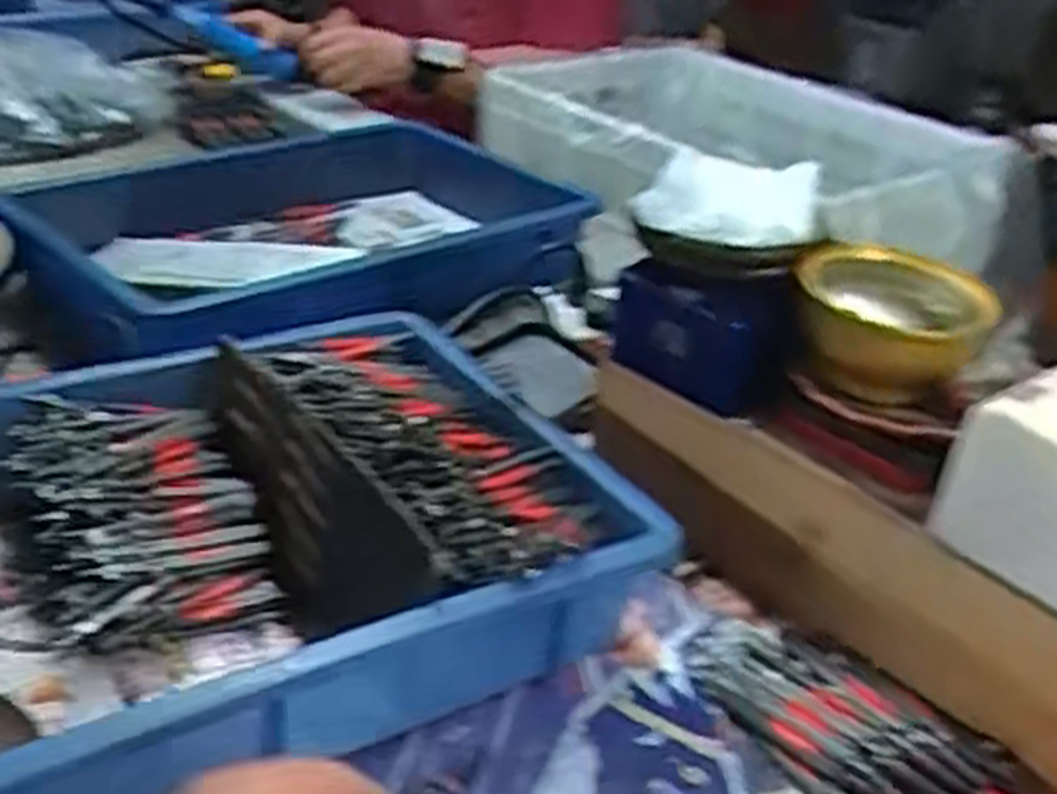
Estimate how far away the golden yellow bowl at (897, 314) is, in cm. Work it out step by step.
Opposite edges: (796, 310), (1002, 310)
Real span: about 11.3 cm
Apparent span = 1002 - 796 = 206 px
Focal length: about 1110 px
Distance from the camera = focal length * real span / apparent span = 1110 * 11.3 / 206 = 60.9 cm
